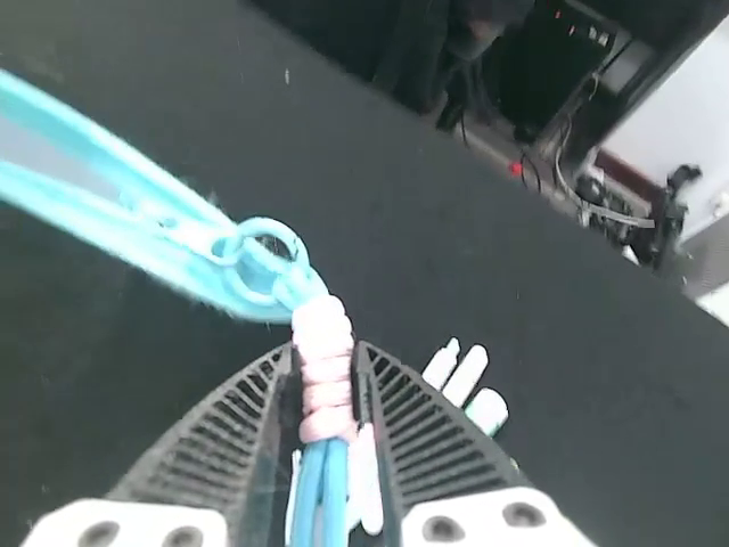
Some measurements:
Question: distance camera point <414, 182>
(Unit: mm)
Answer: ~417 mm.

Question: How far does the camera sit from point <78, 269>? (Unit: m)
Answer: ~0.311 m.

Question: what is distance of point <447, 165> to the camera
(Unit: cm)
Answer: ~43.5 cm.

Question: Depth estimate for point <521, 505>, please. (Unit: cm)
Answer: ~7.9 cm.

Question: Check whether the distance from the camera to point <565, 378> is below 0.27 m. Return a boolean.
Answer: False

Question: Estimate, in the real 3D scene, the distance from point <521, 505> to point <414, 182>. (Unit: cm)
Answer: ~35.4 cm.

